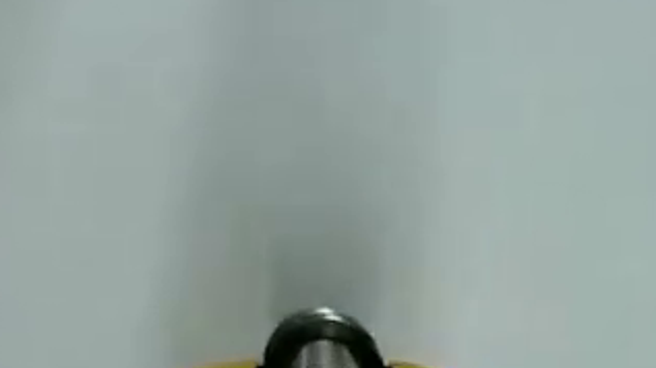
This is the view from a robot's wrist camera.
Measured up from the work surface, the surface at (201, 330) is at 0.0 cm.
